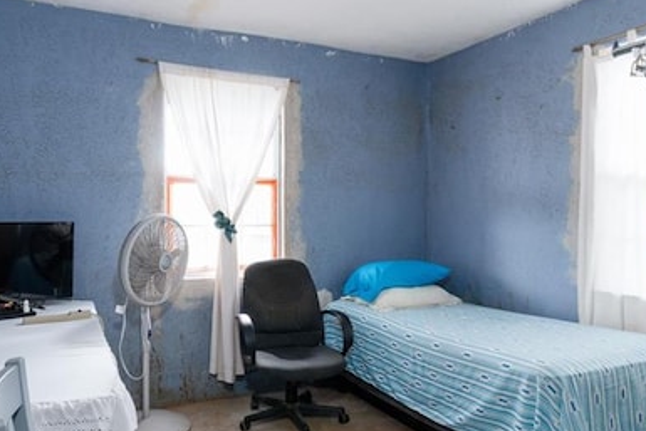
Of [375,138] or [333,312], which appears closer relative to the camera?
[333,312]

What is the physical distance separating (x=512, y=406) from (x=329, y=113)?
8.07 feet

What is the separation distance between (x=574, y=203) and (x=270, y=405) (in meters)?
2.31

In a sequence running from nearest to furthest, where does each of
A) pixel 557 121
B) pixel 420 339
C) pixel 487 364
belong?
pixel 487 364, pixel 420 339, pixel 557 121

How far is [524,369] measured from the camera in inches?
83.8

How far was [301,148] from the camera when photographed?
3.66 m

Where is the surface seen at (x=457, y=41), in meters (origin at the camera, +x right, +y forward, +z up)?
(1.00, 3.75, 1.32)

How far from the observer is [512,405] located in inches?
84.6

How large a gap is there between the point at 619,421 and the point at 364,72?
2.91 meters

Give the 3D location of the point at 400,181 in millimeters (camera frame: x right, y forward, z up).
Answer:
(641, 4117, 279)

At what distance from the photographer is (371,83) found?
4.00 meters

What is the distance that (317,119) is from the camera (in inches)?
147

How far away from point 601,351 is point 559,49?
1.92 meters

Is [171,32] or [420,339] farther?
[171,32]

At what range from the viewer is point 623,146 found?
2.85 metres

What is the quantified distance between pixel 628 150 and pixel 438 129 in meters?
1.55

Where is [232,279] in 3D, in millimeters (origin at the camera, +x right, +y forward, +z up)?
(-644, 3271, -451)

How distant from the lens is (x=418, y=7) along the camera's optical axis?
3.11 metres

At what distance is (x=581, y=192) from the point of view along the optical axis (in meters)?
3.03

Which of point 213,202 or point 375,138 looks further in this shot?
point 375,138

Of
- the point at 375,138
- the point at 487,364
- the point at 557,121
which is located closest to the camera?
the point at 487,364

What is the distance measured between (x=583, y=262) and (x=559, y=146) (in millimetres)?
754

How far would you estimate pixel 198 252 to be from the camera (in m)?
3.38
